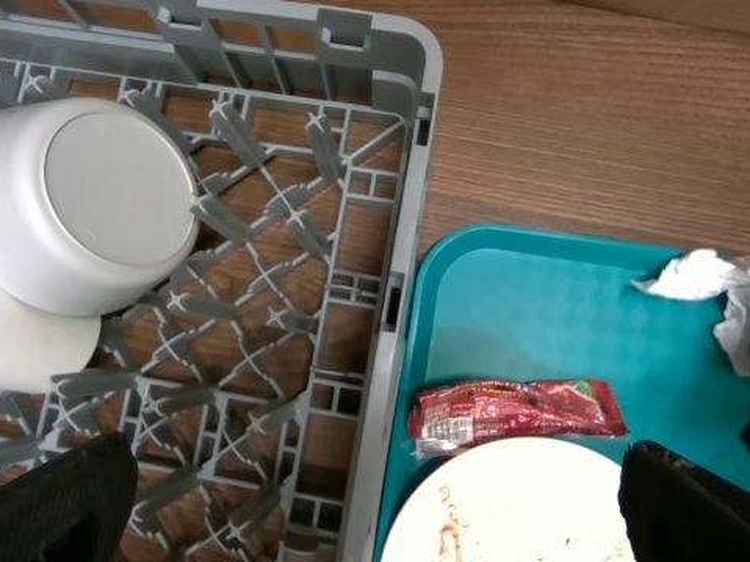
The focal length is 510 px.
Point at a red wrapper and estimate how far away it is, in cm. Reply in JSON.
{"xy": [467, 414], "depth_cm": 31.5}
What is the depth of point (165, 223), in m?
0.273
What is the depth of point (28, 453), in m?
0.313
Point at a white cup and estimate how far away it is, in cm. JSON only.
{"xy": [71, 183], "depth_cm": 23.6}
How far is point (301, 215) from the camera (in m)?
0.333
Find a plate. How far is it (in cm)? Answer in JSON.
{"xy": [515, 504], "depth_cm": 31.6}
